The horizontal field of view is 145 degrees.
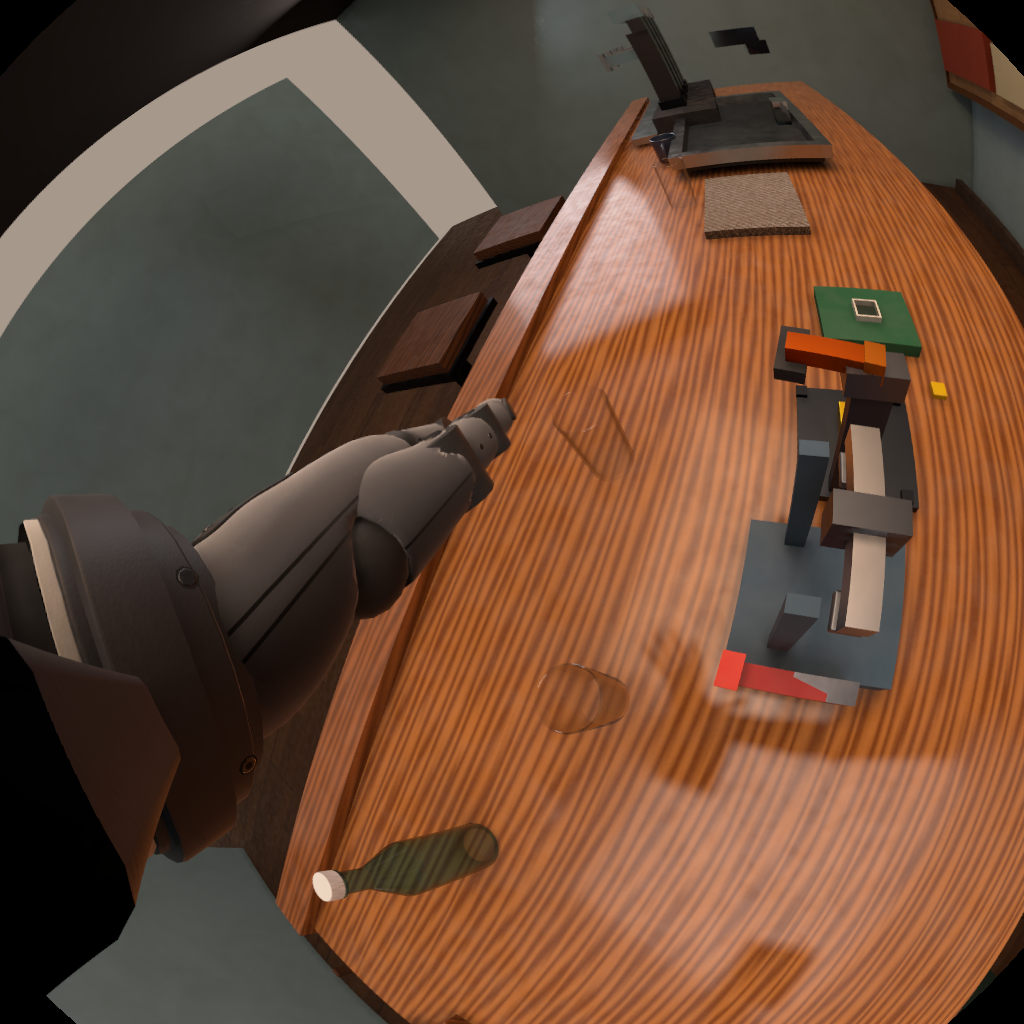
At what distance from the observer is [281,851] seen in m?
1.651

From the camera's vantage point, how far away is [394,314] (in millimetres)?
3974

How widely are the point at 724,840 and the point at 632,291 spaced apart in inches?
34.14

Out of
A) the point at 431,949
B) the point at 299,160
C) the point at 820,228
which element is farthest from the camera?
the point at 299,160

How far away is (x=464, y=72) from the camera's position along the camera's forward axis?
1.911 metres

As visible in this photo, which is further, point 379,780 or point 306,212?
point 306,212

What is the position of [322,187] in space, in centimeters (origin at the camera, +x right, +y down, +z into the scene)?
(-215.7, -369.3, 320.7)

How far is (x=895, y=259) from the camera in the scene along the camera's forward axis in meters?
0.390

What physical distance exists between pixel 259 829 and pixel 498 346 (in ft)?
10.743

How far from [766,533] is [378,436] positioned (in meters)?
0.392

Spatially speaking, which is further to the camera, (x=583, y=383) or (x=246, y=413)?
(x=246, y=413)

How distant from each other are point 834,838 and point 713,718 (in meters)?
0.203

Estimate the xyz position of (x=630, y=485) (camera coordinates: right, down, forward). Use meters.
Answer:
(0.156, -0.035, 0.518)

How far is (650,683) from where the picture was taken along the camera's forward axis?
39.7 cm

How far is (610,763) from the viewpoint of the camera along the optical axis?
1.235ft

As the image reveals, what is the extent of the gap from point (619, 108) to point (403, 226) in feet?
10.539

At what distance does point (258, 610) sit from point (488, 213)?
18.745 feet

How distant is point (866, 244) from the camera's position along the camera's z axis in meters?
0.433

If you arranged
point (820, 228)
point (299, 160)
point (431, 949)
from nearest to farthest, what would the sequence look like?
1. point (431, 949)
2. point (820, 228)
3. point (299, 160)

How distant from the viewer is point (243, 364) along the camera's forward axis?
3088 mm

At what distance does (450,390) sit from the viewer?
260.8cm

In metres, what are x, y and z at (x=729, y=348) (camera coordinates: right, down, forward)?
(0.330, -0.248, 0.520)

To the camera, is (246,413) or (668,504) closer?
(668,504)
